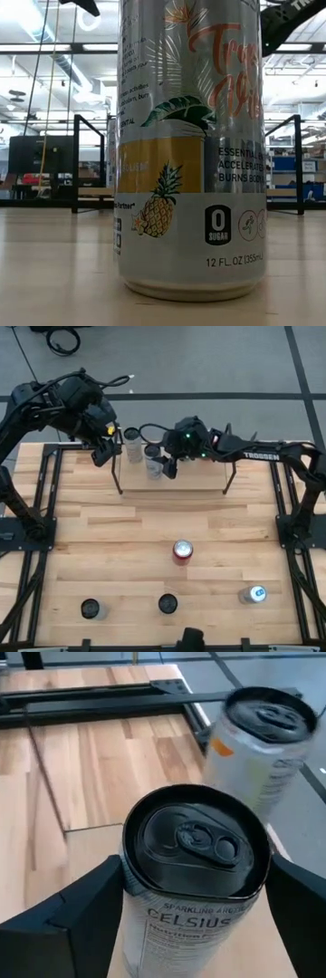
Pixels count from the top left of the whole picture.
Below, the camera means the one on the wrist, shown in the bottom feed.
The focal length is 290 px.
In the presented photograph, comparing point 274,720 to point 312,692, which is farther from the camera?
point 312,692

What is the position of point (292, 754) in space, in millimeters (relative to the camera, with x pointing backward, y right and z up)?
(-153, 69, 32)

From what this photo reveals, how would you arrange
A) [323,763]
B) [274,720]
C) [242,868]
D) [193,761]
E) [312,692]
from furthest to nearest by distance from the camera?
[312,692]
[323,763]
[193,761]
[274,720]
[242,868]

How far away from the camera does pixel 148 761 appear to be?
0.428 metres

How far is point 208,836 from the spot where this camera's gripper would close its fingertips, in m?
0.012

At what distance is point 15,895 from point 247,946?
22.5 cm

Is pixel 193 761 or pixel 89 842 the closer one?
pixel 89 842

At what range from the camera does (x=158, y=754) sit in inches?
17.32

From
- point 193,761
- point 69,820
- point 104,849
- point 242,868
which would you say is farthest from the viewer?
point 193,761

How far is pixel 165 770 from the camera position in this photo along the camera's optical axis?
1.375 ft

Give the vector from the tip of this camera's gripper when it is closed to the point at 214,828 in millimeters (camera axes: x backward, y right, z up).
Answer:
(-2, 6, 14)

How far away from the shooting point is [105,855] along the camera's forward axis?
27.8 cm

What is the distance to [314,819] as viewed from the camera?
1.473 meters

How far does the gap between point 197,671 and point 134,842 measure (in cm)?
269.8

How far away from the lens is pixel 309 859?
51.76 inches

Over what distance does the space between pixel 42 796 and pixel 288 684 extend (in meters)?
2.600

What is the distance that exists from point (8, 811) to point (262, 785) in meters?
0.310

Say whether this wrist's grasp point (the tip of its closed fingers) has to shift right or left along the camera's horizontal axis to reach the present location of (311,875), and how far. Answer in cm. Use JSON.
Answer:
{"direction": "right", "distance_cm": 3.1}

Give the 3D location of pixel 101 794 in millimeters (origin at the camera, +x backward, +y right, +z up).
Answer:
(-384, -79, 26)

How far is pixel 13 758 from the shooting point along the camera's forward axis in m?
0.416

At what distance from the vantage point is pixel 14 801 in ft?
1.210

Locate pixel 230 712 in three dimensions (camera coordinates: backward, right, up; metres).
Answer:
(-0.162, 0.038, 0.057)

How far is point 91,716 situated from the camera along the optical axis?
0.478 metres

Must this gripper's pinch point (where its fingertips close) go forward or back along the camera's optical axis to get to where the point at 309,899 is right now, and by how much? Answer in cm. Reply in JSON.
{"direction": "back", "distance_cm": 3.2}

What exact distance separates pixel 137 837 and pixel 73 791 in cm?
30.2

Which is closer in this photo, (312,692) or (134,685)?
(134,685)
